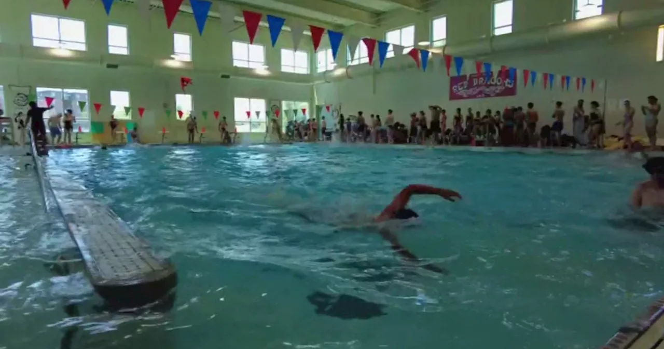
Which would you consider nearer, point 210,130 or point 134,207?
point 134,207

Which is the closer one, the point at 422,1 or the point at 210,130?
the point at 422,1

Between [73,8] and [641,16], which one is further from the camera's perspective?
[73,8]

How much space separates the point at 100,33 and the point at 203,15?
15236 mm

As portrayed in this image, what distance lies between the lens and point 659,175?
390cm

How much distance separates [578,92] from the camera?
14.2 metres

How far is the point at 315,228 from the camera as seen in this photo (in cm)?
370

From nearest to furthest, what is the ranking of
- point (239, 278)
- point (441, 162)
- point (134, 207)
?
point (239, 278) < point (134, 207) < point (441, 162)

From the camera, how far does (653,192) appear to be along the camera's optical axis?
4.04m

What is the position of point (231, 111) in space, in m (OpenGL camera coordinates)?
(-5.03, 3.12, -22.66)

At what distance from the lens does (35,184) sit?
5.70 m

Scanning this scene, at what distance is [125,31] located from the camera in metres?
19.6

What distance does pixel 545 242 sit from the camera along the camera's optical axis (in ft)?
10.5

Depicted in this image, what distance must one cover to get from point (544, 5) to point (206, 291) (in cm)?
1581

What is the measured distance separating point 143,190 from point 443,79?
47.7 feet

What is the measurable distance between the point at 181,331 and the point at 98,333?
0.30m

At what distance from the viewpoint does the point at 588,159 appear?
9812mm

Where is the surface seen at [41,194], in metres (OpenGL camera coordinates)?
(-3.12, -0.21, -4.88)

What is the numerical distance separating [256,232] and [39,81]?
60.2 ft

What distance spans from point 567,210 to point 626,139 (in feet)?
29.0

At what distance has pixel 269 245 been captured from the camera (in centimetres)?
316

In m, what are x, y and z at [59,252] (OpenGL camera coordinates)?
(-1.66, -0.47, -2.76)

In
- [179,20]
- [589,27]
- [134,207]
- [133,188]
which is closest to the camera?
[134,207]
